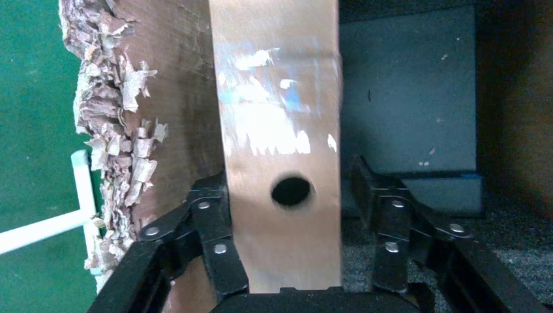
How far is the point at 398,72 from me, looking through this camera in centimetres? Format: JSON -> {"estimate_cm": 31.2}
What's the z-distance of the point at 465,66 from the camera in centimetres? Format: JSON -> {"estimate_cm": 29.7}
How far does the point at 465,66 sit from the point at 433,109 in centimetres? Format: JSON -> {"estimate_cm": 5.3}
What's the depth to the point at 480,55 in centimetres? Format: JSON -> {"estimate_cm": 29.7}
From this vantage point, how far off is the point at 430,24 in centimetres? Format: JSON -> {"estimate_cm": 29.8}
